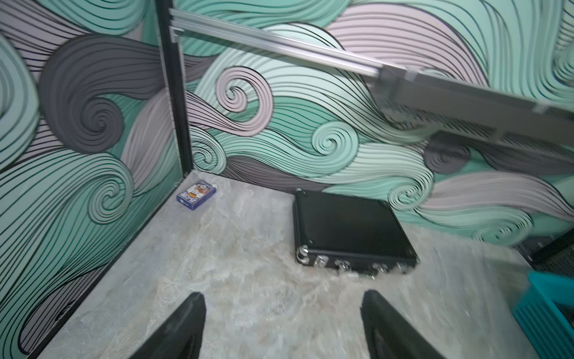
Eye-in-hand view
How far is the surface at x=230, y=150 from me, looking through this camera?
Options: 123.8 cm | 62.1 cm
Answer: 62.1 cm
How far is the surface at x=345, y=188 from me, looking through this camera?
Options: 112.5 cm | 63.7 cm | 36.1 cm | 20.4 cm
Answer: 63.7 cm
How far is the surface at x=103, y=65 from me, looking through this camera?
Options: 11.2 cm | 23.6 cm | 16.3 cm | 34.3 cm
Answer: 34.3 cm
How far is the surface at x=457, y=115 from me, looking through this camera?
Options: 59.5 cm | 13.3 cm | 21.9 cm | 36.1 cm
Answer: 36.1 cm
